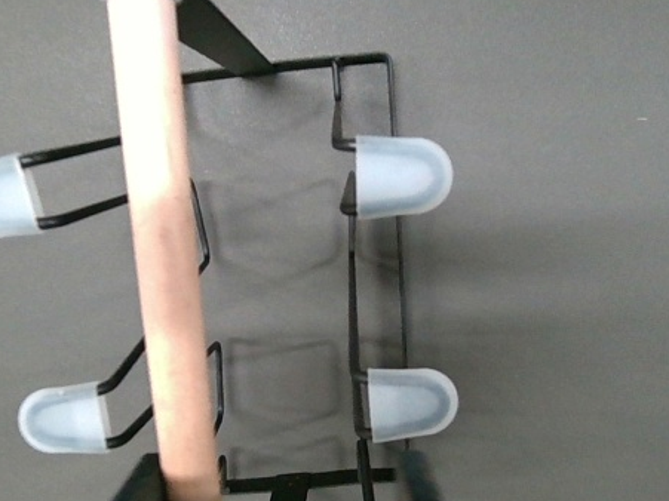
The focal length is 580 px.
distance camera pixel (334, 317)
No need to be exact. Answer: 31 cm.
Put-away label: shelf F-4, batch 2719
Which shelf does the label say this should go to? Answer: It should go to shelf F-4.
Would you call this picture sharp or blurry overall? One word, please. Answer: Blurry
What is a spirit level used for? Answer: It is used to check whether a surface is perfectly horizontal or vertical.
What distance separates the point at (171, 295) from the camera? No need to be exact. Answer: 13 cm.
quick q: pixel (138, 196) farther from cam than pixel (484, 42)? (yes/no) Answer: No.
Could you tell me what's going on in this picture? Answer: A black wire rack with pale, translucent caps on its prongs is seen against a plain grey surface. A long, smooth, pinkish-tan cylinder runs down the left side of the view, in front of part of the rack. Dark, blurry shapes poke in at the bottom edge.
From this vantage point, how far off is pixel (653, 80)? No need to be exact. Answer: 29 cm.
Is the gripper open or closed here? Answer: It looks open
